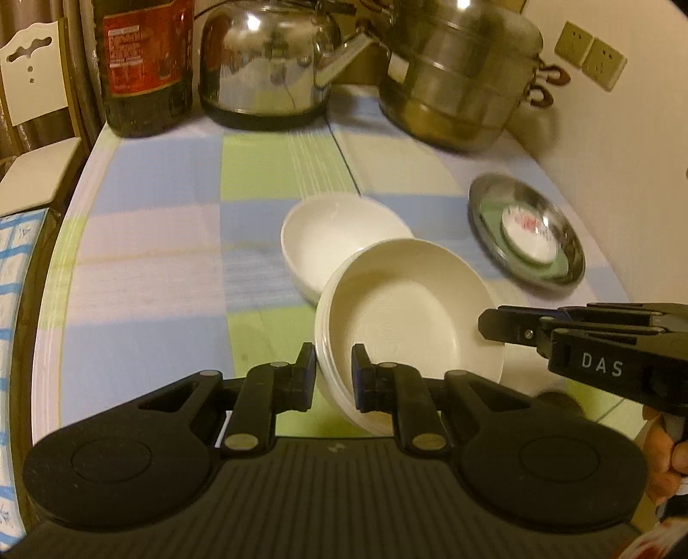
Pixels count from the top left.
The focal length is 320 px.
If I'm looking through this camera, how far away is the point at [549, 96]?
approximately 43.1 centimeters

Depth reading at the point at [69, 219]?
approximately 29.2 centimeters

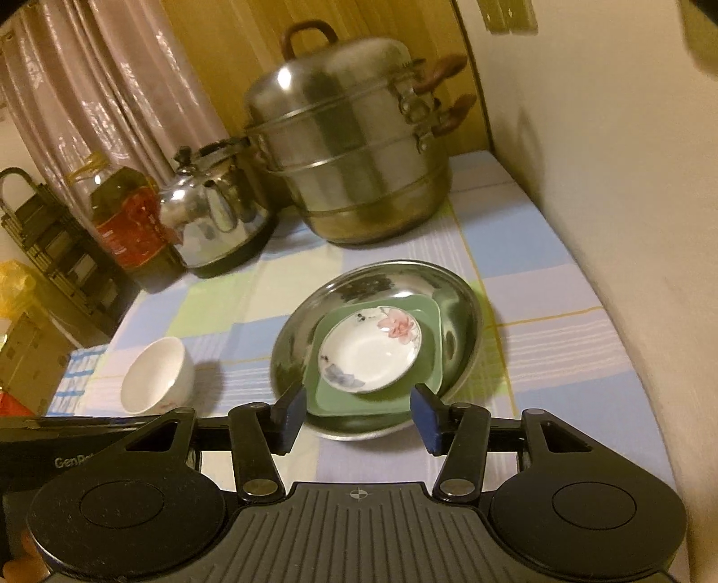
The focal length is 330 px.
If I'm looking through this camera, how far away is the point at [349, 385]?
approximately 30.4 centimeters

Depth reading at the point at [572, 517]?
approximately 4.2 centimeters

